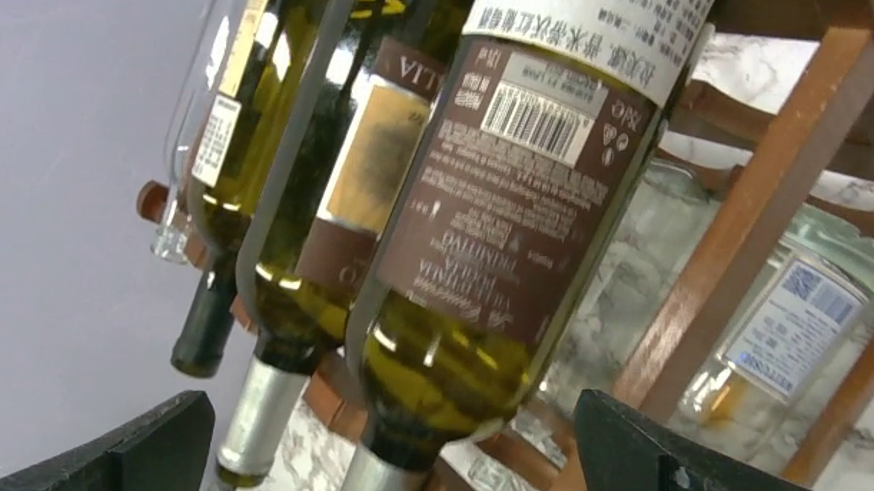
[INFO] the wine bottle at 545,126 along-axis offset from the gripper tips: 0.069 m
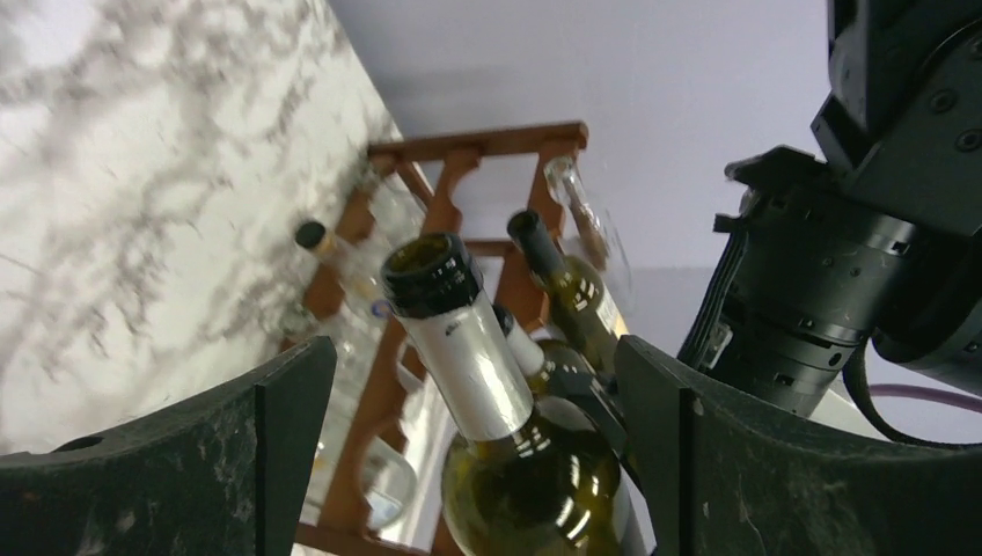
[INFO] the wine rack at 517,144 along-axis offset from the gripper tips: 0.380 m
